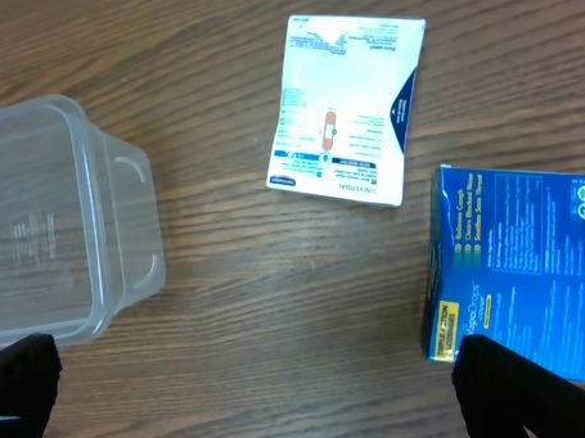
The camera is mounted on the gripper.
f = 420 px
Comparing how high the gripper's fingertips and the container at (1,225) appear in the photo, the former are lower.
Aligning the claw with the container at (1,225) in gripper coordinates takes 8.2 inches left and 3.5 inches down.
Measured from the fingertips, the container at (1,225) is 12.8 inches away.
